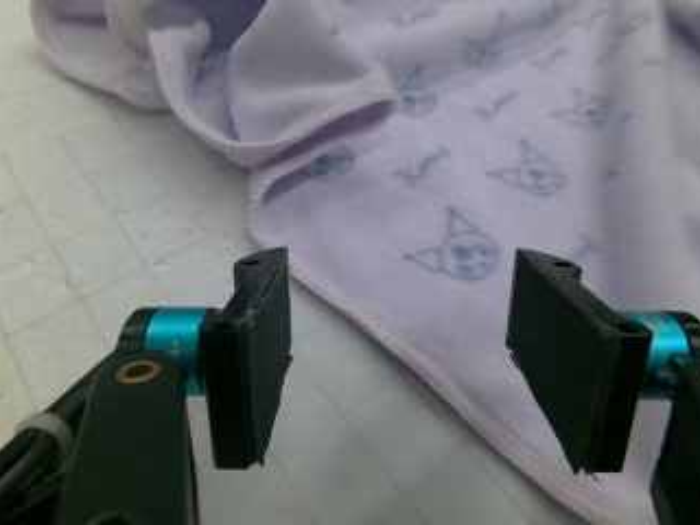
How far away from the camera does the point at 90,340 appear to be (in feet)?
0.426

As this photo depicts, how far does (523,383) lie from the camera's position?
132 mm

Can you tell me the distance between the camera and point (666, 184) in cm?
18.8

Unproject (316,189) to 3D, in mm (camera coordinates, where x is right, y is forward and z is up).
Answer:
(-12, 170, 26)

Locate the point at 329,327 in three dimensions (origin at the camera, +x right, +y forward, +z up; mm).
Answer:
(-6, 139, -19)

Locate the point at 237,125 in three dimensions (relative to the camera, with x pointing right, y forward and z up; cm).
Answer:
(-4.0, 17.0, 4.9)

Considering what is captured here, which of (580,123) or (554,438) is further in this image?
(580,123)

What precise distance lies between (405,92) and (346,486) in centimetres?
16.2

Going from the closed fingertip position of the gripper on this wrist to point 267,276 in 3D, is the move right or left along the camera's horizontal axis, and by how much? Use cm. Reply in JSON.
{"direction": "left", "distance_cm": 2.6}

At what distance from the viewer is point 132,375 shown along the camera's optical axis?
2.62 inches

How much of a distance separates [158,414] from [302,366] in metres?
0.073

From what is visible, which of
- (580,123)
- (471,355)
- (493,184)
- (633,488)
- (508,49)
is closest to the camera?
(633,488)

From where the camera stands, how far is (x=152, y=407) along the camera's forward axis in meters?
0.061

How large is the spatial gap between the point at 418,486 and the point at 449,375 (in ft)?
0.102

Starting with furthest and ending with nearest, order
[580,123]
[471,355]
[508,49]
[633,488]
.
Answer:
[508,49], [580,123], [471,355], [633,488]

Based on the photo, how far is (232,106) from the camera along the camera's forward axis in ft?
0.566

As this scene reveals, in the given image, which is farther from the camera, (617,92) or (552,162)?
(617,92)

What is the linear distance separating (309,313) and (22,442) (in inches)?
3.37

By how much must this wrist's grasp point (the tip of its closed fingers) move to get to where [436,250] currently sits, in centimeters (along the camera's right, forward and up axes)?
(1.8, 4.5, 1.1)

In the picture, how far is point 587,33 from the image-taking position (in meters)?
0.254

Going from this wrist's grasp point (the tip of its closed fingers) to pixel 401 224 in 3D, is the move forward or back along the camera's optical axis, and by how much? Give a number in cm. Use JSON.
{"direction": "forward", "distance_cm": 5.0}

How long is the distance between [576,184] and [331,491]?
143 mm

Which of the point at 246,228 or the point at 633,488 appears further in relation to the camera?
the point at 246,228

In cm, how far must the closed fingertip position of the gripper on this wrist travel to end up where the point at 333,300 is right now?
3.4

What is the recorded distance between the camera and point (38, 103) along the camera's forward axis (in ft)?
0.605

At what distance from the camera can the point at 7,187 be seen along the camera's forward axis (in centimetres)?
15.9
